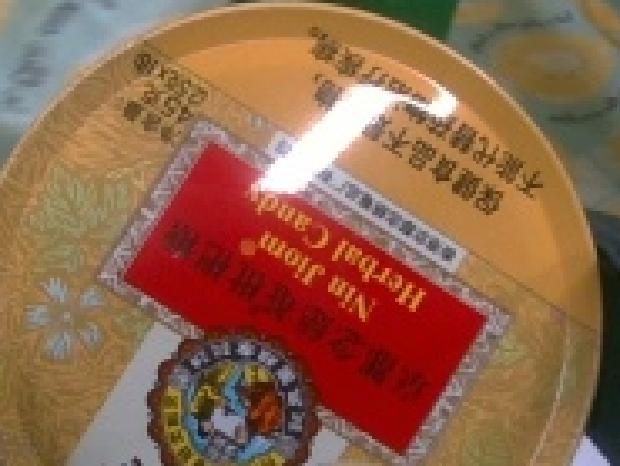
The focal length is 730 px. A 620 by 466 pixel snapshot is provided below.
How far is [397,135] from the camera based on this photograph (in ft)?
0.243

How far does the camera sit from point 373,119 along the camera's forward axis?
0.074 metres

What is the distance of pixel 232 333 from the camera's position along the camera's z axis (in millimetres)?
71

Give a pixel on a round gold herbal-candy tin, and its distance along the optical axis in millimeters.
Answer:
(283, 326), 71 millimeters

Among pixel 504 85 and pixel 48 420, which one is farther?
pixel 504 85

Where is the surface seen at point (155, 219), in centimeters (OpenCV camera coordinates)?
(-1.5, -0.1, 7.1)

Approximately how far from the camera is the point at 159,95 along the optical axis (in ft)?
0.236

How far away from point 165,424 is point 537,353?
0.038 meters

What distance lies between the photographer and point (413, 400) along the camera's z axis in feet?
0.237

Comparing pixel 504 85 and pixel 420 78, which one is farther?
pixel 504 85

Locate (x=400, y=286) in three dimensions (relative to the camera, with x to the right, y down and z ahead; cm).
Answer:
(0.9, 0.5, 7.3)

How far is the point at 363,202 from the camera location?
0.240 feet

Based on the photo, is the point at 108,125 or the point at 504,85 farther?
the point at 504,85

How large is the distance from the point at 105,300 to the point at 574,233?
0.155ft

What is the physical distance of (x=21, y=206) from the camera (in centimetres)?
7.0

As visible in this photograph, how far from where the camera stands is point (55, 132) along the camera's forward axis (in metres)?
0.071

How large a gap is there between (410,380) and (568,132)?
0.247 meters

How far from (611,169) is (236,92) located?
247 mm
